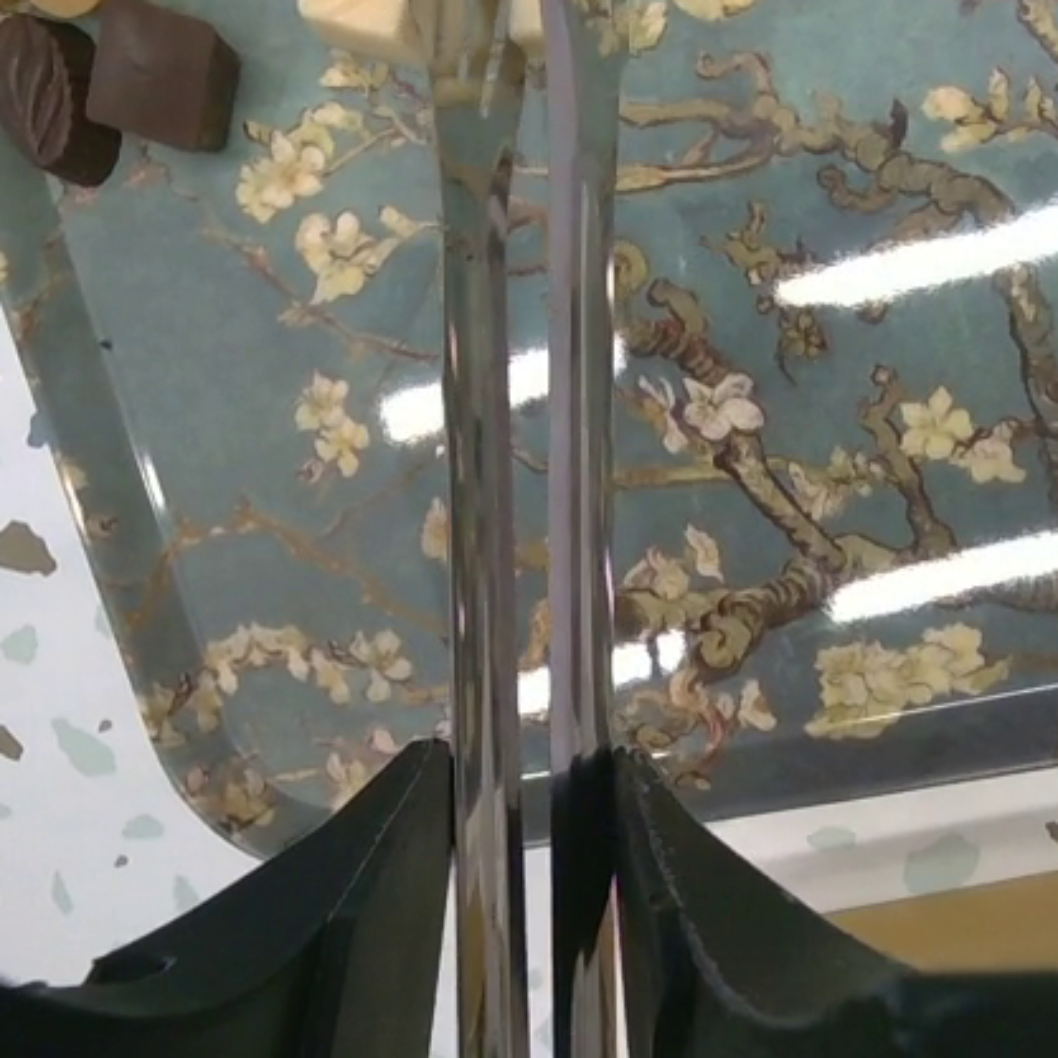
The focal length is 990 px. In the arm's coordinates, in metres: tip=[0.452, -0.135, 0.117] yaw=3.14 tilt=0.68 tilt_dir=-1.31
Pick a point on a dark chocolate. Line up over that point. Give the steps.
Dark chocolate: at (41, 59)
Spot straight below the gripper: (627, 629)
Error right in the picture ≈ -0.131 m
Error up in the picture ≈ 0.129 m
Picture right, in the arm's axes = (cos(yaw), sin(yaw)) = (cos(3.14), sin(3.14)) = (-1.000, 0.002)
Picture up, in the arm's axes = (-sin(yaw), cos(yaw)) = (-0.002, -1.000)
Move = error right · picture right + error up · picture up = -0.131 · (-1.000, 0.002) + 0.129 · (-0.002, -1.000) = (0.131, -0.129) m
New position = tip + move = (0.452, -0.135) + (0.131, -0.129) = (0.583, -0.264) m
Distance to move = √(0.131² + (-0.129)²) = 0.184 m
Lined up to begin with (within 0.02 m)? 0.184 ≥ 0.02, so no
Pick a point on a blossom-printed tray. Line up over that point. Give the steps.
Blossom-printed tray: at (1000, 267)
Spot straight below the gripper: (627, 629)
Error right in the picture ≈ 0.079 m
Error up in the picture ≈ 0.082 m
Picture right, in the arm's axes = (cos(yaw), sin(yaw)) = (cos(3.14), sin(3.14)) = (-1.000, 0.002)
Picture up, in the arm's axes = (-sin(yaw), cos(yaw)) = (-0.002, -1.000)
Move = error right · picture right + error up · picture up = 0.079 · (-1.000, 0.002) + 0.082 · (-0.002, -1.000) = (-0.079, -0.082) m
New position = tip + move = (0.452, -0.135) + (-0.079, -0.082) = (0.373, -0.217) m
Distance to move = √((-0.079)² + (-0.082)²) = 0.114 m
Lined up to begin with (within 0.02 m)? 0.114 ≥ 0.02, so no
